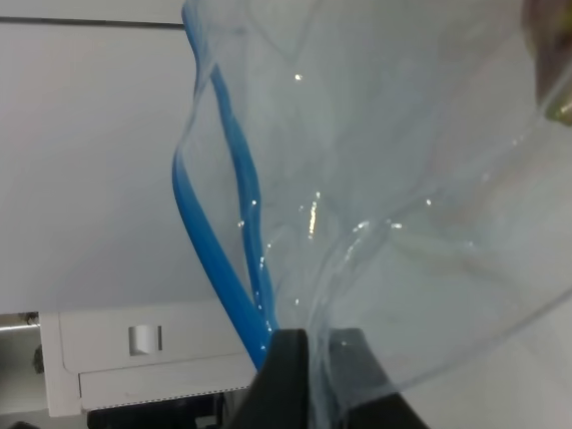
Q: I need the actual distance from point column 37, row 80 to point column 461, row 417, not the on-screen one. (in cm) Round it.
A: Approximately 60 cm
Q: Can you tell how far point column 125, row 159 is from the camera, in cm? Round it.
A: Approximately 76 cm
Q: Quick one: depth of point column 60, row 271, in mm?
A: Approximately 855 mm
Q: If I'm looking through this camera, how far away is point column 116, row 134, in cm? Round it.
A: Approximately 74 cm
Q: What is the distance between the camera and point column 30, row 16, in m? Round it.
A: Approximately 0.67 m
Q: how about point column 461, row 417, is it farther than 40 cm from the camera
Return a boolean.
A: False
